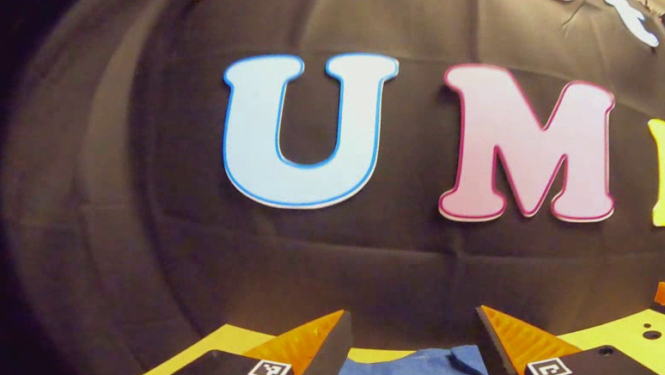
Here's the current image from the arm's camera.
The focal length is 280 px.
camera range to pixel (516, 133):
375 mm
camera range to pixel (430, 165):
423 mm
camera range to pixel (536, 187):
367 mm
camera range to pixel (437, 21):
421 mm
camera range to pixel (514, 273):
388 mm
camera range to pixel (558, 27):
368 mm
pixel (460, 335) depth:
410 mm
